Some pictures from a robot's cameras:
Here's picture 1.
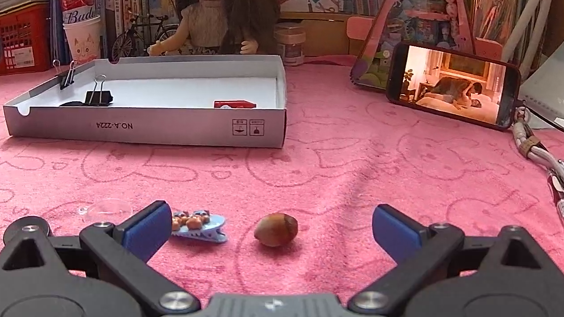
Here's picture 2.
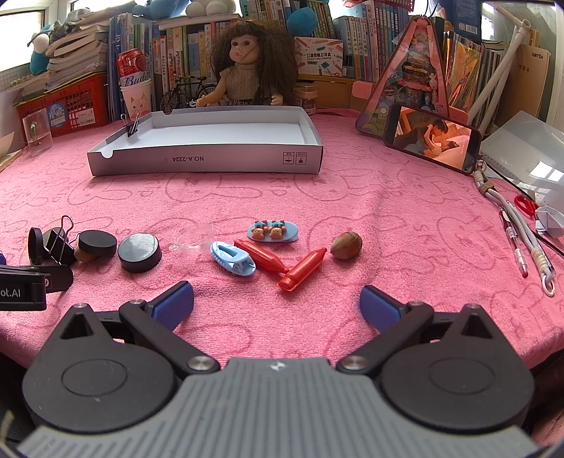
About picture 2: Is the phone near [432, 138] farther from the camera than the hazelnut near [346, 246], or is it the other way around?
The phone is the more distant one.

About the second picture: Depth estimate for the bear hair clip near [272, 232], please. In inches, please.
Looks like 7.6 in.

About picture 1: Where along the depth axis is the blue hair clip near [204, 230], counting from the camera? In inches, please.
6.7 in from the camera.

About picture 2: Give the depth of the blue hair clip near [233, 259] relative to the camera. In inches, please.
That's 6.6 in.

